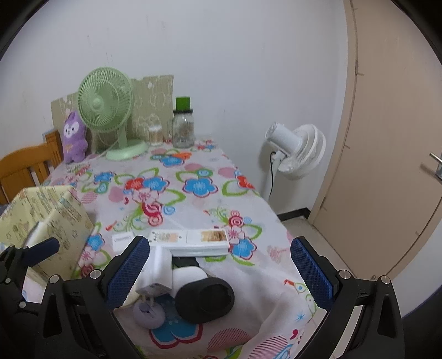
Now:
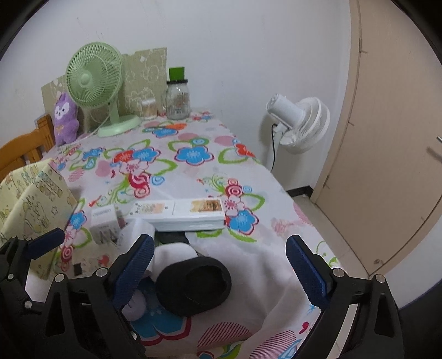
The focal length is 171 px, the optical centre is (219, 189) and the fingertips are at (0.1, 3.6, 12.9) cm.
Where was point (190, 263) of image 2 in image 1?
[202, 283]
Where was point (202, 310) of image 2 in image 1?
[212, 319]
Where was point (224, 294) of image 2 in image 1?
[229, 306]
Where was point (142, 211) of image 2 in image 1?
[159, 239]
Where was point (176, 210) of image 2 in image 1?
[189, 239]
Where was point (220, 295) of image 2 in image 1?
[226, 307]
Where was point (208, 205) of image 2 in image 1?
[215, 236]
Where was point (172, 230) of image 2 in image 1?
[185, 255]
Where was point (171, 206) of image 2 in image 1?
[184, 235]
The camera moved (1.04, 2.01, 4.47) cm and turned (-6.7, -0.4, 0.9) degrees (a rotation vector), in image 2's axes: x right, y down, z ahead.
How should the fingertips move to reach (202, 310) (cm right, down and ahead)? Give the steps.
In image 1: (212, 319)
Lens distortion: too large to triangulate
Depth ≈ 12.5 cm
Right of the camera ≈ -1.5 cm
Down from the camera ≈ 11.0 cm
From the fingertips = (right, down, depth) − fingertips = (-1.5, 11.0, 12.5) − (0.1, 3.6, 12.9) = (-1.6, 7.4, -0.4) cm
Between the fingers? no
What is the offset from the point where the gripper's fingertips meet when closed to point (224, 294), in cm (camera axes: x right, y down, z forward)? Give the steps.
In image 1: (229, 306)
Lens distortion: too large to triangulate
Depth ≈ 13.2 cm
Right of the camera ≈ 0.5 cm
Down from the camera ≈ 9.4 cm
From the fingertips = (right, down, depth) − fingertips = (0.5, 9.4, 13.2) − (0.1, 3.6, 12.9) = (0.4, 5.8, 0.3) cm
Between the fingers? no
